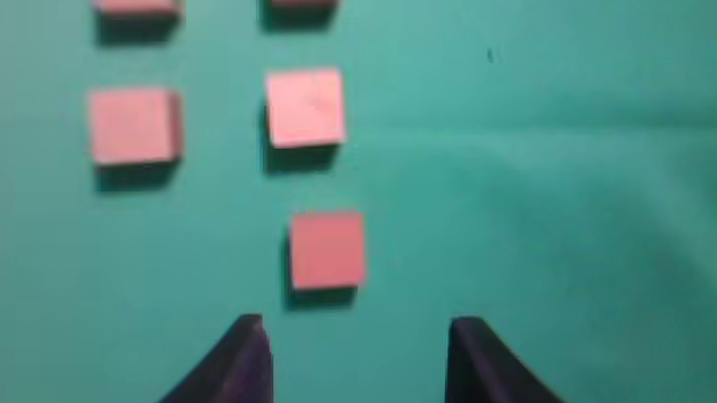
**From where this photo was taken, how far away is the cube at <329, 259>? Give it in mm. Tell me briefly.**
From the viewpoint of this photo, the cube at <329, 259> is 271 millimeters away.

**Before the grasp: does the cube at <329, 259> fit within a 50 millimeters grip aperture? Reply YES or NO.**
YES

